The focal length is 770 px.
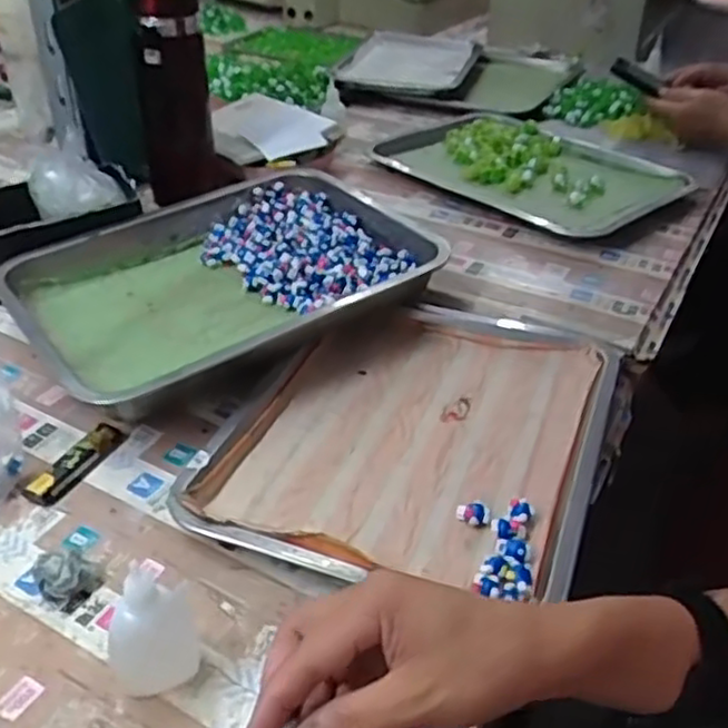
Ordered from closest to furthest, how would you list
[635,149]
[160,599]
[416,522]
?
[160,599], [416,522], [635,149]

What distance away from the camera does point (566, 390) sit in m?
0.606

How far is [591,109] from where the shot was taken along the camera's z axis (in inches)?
39.74

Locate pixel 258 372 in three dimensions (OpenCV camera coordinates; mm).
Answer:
(-85, 7, 623)

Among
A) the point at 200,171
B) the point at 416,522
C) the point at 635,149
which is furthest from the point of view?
the point at 635,149

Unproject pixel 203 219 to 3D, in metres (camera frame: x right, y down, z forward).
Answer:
(-0.159, -0.143, 0.762)

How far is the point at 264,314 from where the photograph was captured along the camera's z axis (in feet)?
2.221

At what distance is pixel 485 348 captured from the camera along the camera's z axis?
0.659 metres

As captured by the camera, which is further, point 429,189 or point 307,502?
point 429,189

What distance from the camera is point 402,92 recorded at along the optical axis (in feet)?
3.376

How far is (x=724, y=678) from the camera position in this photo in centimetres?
36.5

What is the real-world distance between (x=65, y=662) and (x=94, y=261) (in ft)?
1.308

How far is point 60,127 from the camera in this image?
762 mm

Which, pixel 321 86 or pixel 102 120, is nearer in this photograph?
pixel 102 120

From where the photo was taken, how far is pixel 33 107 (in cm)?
90.9

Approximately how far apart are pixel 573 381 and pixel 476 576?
0.685 feet

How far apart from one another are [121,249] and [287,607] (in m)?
0.413

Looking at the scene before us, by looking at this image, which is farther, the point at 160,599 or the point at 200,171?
the point at 200,171

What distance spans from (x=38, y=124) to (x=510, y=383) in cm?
65.1

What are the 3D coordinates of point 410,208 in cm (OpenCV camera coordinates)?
(4.9, -16.5, 81.7)

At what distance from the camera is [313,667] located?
1.079 ft

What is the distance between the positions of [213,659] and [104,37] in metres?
0.562
